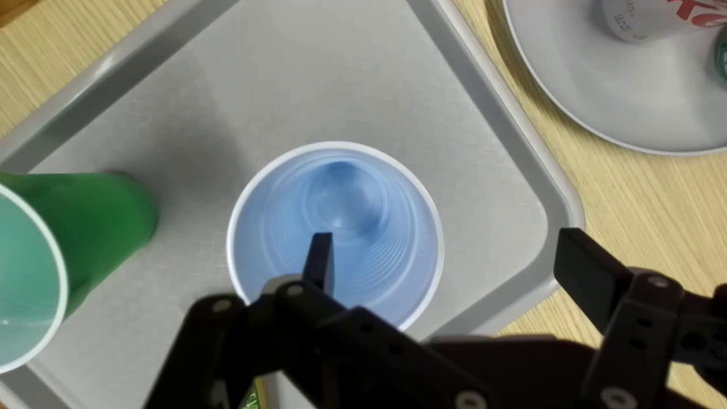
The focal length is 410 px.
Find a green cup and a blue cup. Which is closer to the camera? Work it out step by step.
Green cup: pixel (76, 217), depth: about 19.5 cm
Blue cup: pixel (334, 188), depth: about 29.0 cm
Compare the depths: 19.5 < 29.0
Closer: green cup
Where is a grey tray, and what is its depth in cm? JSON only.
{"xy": [241, 78], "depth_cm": 27.6}
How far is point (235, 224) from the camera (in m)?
0.173
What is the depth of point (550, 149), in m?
0.294
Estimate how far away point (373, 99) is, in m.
0.281
